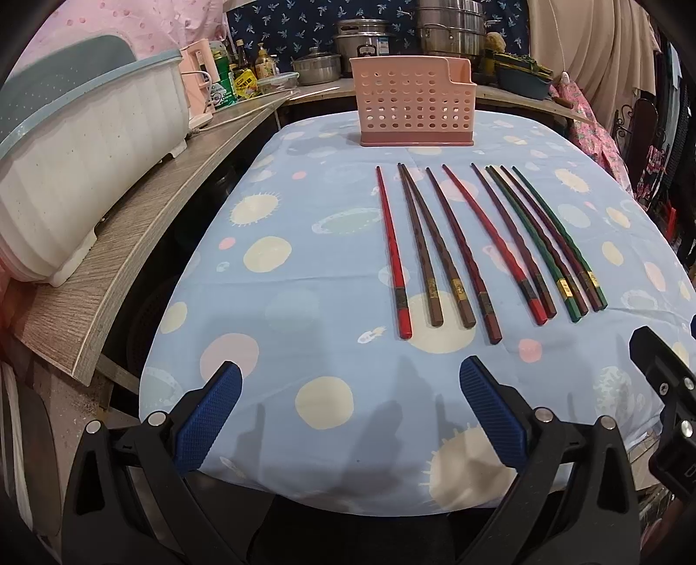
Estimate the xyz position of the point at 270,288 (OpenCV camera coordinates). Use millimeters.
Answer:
(-65, 6, 215)

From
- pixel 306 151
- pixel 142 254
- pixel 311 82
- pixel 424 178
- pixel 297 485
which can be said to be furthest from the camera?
pixel 311 82

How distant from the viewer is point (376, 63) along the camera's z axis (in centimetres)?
27.5

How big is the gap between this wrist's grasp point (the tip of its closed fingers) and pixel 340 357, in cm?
4.1

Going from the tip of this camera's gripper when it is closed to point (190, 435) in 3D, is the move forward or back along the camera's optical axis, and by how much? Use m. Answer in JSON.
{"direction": "back", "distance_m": 0.068}

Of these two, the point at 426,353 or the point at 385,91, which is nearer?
the point at 426,353

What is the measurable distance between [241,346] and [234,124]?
426mm

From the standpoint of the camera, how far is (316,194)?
0.981 ft

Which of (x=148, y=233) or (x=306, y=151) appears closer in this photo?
(x=148, y=233)

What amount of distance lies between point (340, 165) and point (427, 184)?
0.126 m

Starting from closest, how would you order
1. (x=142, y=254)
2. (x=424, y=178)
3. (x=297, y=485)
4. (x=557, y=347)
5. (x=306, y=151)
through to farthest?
1. (x=297, y=485)
2. (x=557, y=347)
3. (x=142, y=254)
4. (x=424, y=178)
5. (x=306, y=151)

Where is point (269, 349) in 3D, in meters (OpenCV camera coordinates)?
(-0.056, 0.047, 0.178)

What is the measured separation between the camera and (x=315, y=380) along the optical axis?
0.522ft

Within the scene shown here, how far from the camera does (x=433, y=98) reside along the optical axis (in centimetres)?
30.7

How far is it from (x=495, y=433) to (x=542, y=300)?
0.471ft

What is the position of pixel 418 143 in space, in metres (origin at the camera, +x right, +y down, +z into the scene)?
(0.106, -0.212, 0.362)

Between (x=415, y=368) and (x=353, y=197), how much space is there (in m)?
0.198

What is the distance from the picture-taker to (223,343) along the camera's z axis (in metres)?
0.184

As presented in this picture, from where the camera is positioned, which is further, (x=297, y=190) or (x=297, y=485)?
(x=297, y=190)

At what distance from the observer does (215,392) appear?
8.6 centimetres

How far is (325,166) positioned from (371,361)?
0.283 meters

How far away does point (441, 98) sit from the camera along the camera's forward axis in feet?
0.999

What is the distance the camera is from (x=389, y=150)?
35.9cm

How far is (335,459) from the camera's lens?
0.126m

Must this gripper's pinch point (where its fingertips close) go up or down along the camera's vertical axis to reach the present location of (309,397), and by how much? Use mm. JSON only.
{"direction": "down", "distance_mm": 36}

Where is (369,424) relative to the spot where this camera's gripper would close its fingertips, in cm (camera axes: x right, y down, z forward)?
(1.2, 4.7, 0.7)
